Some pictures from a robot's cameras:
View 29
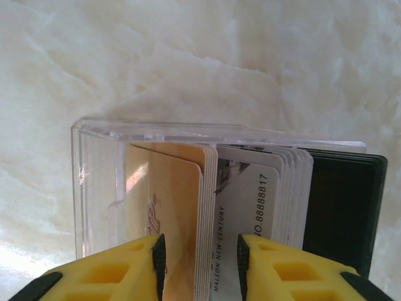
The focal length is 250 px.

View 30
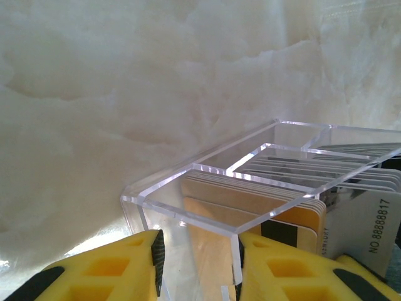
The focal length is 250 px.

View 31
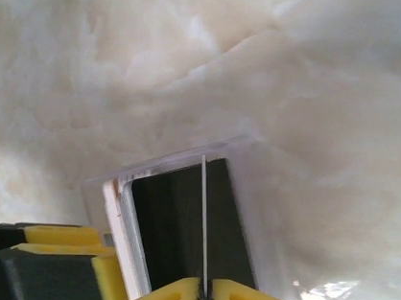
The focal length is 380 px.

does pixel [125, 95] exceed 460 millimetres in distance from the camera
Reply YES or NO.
NO.
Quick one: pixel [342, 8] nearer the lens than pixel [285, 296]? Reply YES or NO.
YES.
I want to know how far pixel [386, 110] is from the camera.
154 millimetres.
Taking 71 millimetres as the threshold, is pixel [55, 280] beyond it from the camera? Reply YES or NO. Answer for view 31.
YES.
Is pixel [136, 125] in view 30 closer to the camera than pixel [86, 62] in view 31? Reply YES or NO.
YES.
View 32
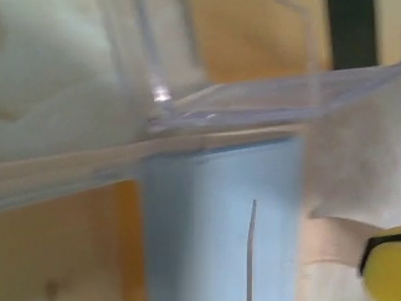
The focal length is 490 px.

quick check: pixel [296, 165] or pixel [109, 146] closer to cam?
Pixel [109, 146].
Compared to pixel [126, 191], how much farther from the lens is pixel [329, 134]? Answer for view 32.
74 millimetres.
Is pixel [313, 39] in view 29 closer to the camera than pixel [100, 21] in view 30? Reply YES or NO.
NO.
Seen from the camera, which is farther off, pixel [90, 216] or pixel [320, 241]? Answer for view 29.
Pixel [90, 216].
